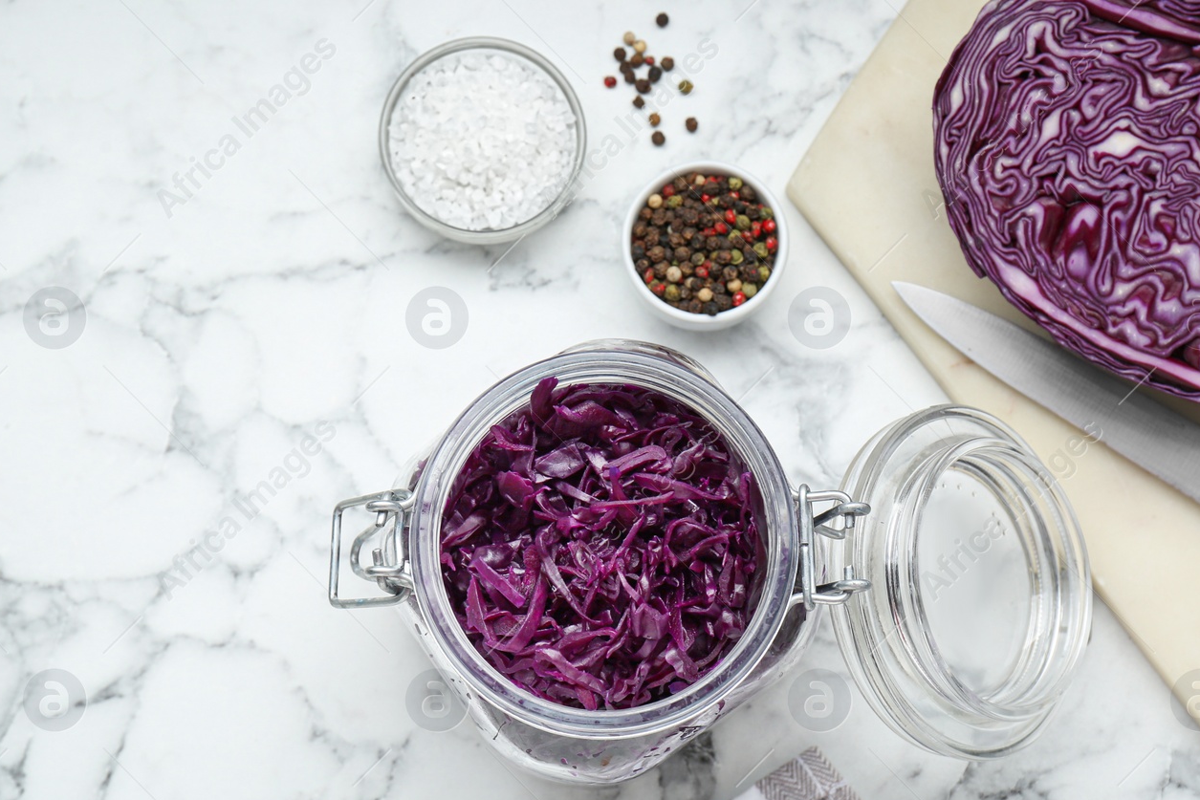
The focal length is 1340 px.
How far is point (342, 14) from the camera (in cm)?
44.9
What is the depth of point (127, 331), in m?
0.442
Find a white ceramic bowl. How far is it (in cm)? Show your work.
Position in the image: (729, 313)
Edge pixels: (687, 328), (726, 163)
Apparent span = √((726 - 687)² + (328 - 163)²) = 170 px
Actual span ≈ 5.3 cm
Depth = focal length × actual span / apparent span = 1340 × 5.3 / 170 = 41.8 cm
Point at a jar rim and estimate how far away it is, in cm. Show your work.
Position in the image: (665, 382)
Edge pixels: (555, 731), (659, 346)
Apparent span = √((659 - 555)² + (731 - 346)²) = 399 px
Actual span ≈ 9.8 cm
Depth = focal length × actual span / apparent span = 1340 × 9.8 / 399 = 32.9 cm
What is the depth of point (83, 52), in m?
0.448
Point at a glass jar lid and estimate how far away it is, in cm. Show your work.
Position in the image: (963, 583)
Edge pixels: (945, 405), (978, 757)
Apparent span = √((978 - 945)² + (757 - 405)²) = 354 px
Actual span ≈ 10.4 cm
Depth = focal length × actual span / apparent span = 1340 × 10.4 / 354 = 39.4 cm
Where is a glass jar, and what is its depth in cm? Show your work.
Position in the image: (801, 580)
Edge pixels: (336, 573), (1088, 586)
Apparent span = √((1088 - 336)² + (586 - 573)²) = 752 px
Actual span ≈ 20.8 cm
Depth = focal length × actual span / apparent span = 1340 × 20.8 / 752 = 37.1 cm
